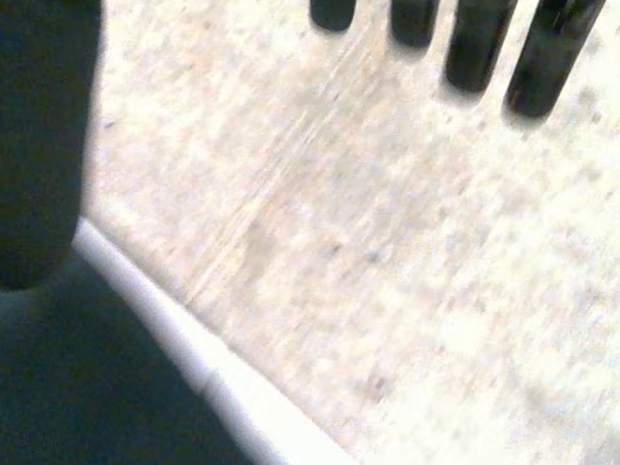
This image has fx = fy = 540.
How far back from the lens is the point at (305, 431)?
~51.6cm

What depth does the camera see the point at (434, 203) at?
~51.2cm

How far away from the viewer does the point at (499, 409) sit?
~48.5cm

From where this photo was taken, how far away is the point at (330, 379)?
~53.5cm

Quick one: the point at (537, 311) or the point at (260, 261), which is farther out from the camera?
The point at (260, 261)

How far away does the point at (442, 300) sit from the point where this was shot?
~50.5cm

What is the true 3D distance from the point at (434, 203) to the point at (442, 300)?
~9.2cm

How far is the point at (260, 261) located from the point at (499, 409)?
~26.8cm

